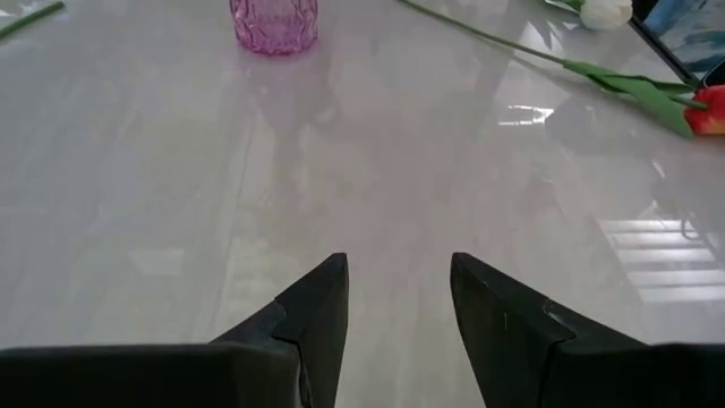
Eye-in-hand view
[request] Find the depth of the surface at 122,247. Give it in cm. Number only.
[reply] 18.0
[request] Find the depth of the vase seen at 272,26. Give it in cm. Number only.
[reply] 27.0
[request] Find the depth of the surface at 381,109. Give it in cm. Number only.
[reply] 26.5
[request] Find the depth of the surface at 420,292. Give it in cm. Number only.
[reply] 18.2
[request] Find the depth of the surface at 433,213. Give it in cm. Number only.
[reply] 21.3
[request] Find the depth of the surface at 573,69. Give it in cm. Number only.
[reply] 31.4
